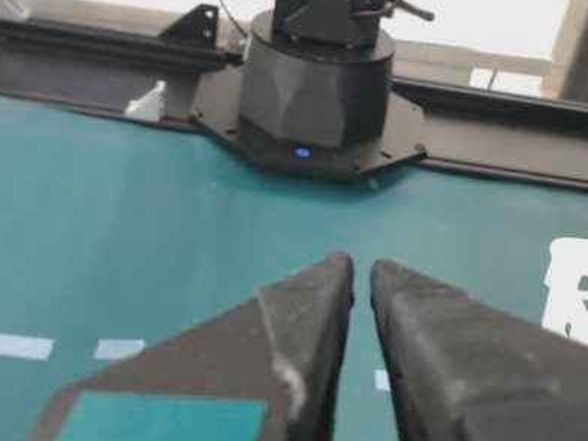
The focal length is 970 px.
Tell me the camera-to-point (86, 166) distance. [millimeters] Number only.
765
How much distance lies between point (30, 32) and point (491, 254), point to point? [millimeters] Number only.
508
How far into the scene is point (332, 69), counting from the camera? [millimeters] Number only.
782
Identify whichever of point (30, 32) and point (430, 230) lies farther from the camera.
point (30, 32)
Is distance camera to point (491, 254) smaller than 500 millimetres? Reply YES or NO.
NO
